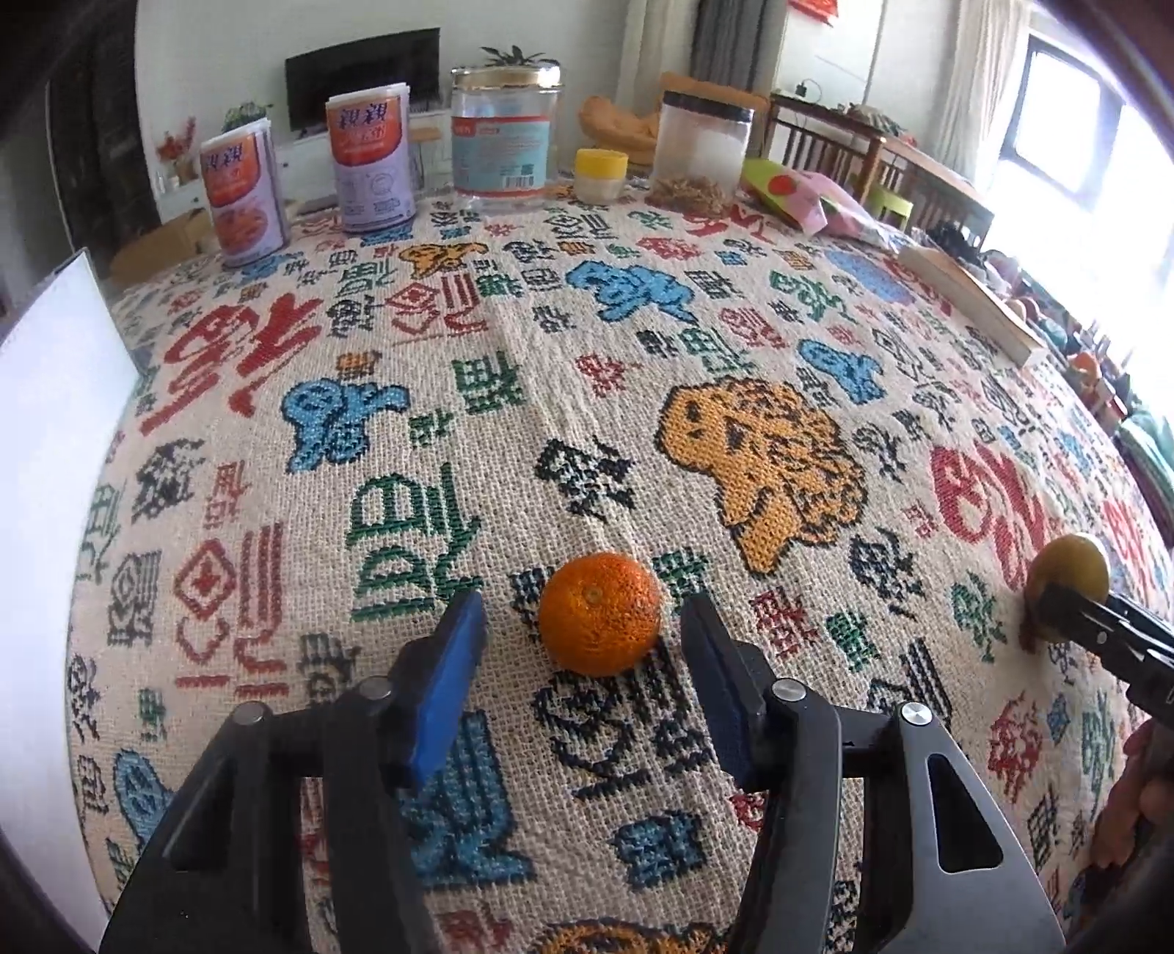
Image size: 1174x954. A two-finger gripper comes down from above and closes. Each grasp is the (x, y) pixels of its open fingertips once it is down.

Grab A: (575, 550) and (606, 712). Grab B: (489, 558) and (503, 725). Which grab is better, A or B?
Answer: A

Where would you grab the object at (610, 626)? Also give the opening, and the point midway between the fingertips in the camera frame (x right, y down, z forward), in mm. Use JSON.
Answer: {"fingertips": [[502, 598], [686, 652]], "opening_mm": 53, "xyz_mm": [3, 38, 119]}

